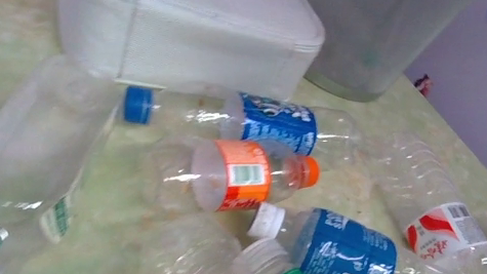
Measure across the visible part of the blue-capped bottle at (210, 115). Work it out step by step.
True size ≈ 22.7 cm
Endpoints: (124, 100), (358, 142)
Size in pixels = √((358 - 124)² + (142 - 100)²) = 238 px
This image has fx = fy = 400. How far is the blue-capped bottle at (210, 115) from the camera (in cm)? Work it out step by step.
Distance from the camera = focal length × true size / size in pixels = 400 × 22.7 / 238 = 38.2 cm
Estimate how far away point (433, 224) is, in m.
0.396
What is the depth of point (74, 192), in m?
0.263
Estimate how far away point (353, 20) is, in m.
0.481
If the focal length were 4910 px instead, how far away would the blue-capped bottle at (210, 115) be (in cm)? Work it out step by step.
Distance from the camera = focal length × true size / size in pixels = 4910 × 22.7 / 238 = 468.3 cm
